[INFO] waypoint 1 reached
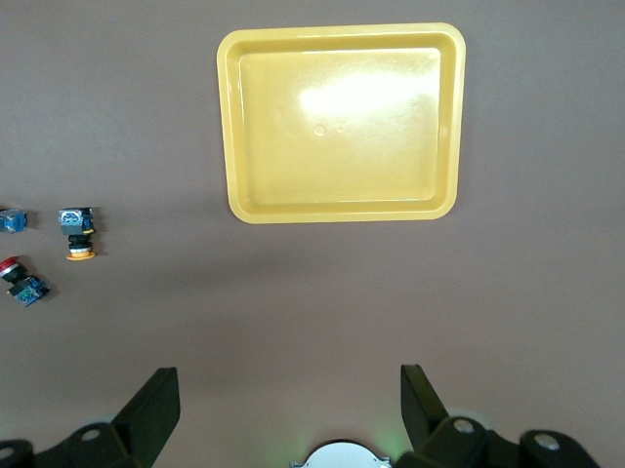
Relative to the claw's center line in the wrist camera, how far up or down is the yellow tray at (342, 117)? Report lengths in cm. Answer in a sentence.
Moving 18.5cm up aligns it.
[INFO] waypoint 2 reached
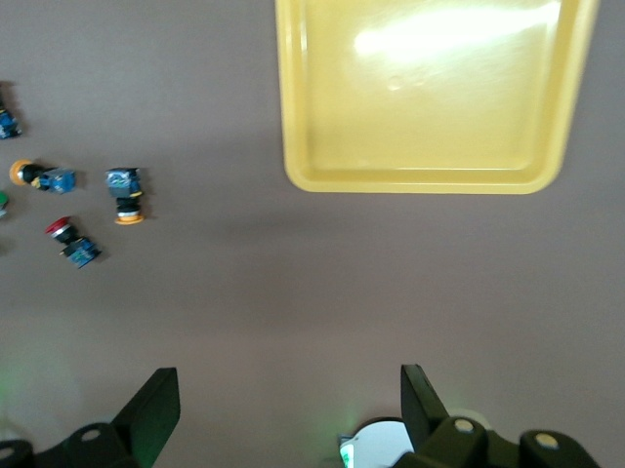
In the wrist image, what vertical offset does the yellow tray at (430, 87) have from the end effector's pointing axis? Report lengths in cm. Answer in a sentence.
Jog 20.3cm up.
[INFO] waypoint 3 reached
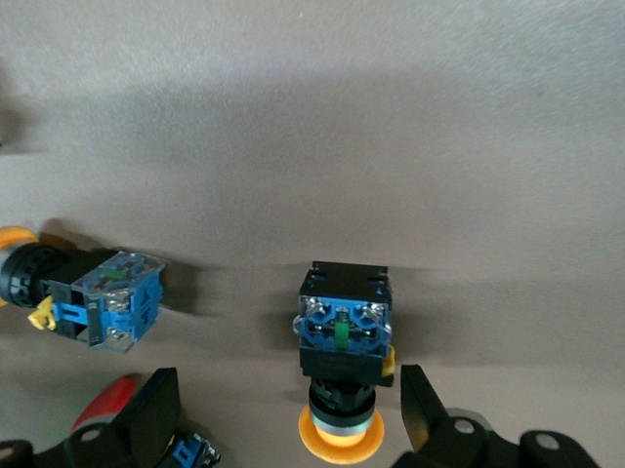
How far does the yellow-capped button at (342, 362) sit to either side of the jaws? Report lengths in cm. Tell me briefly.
From here, 2.1cm right.
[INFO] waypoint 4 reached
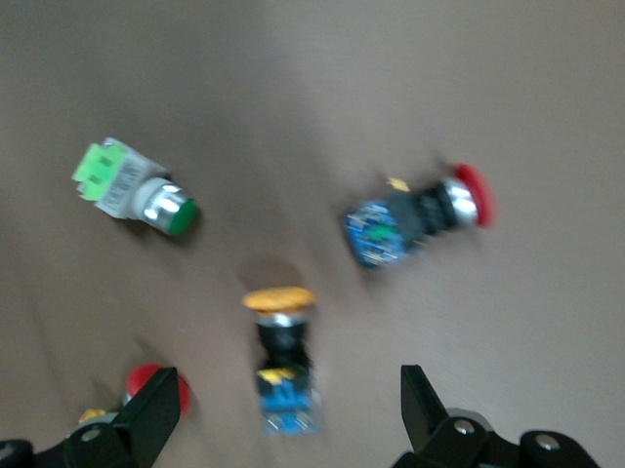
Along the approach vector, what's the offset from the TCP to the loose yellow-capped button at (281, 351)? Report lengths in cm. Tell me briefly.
3.7cm in the pointing direction.
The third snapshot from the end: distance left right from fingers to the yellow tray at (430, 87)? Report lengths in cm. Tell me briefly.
15.3cm right to line up with the yellow tray at (430, 87).
